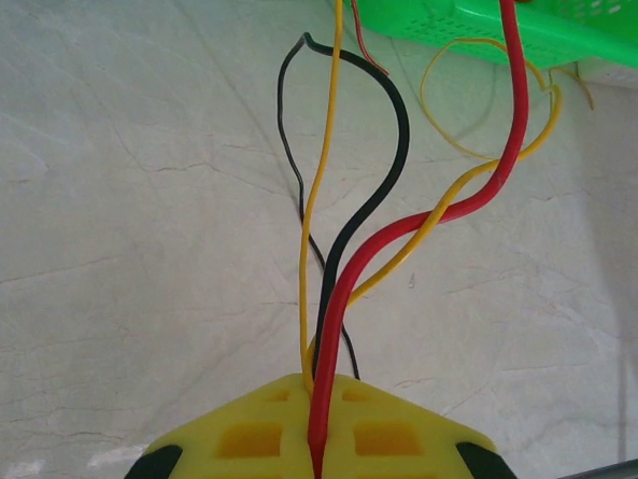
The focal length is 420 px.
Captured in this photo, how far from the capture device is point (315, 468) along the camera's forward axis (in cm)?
6.4

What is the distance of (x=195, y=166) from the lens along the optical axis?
0.248 meters

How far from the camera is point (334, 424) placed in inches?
2.72

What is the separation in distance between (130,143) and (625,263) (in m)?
0.437

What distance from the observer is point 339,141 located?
0.287 m

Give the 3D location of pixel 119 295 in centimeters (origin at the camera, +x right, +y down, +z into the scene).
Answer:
(-10.9, 3.1, 22.9)

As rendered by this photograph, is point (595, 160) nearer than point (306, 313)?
No

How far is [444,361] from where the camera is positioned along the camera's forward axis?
31.2 cm

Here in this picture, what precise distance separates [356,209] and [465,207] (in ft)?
0.669

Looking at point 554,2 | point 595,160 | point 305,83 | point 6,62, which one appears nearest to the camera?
point 6,62

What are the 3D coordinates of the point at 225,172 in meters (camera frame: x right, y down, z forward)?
(-0.057, -0.040, 0.255)

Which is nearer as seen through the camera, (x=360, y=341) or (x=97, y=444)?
(x=97, y=444)

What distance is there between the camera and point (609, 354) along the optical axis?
1.263 feet

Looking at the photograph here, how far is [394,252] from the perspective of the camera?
0.981 ft

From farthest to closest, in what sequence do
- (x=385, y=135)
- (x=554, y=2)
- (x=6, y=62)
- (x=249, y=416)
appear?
(x=554, y=2), (x=385, y=135), (x=6, y=62), (x=249, y=416)

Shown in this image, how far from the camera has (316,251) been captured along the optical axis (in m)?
0.276

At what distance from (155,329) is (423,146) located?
222mm

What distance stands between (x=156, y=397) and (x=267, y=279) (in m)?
0.091

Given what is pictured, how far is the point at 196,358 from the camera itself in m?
0.243

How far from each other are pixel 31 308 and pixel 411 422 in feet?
0.709

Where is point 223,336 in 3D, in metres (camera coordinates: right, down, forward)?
(-0.057, 0.057, 0.250)

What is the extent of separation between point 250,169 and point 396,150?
0.357 feet

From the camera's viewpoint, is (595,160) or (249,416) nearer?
(249,416)
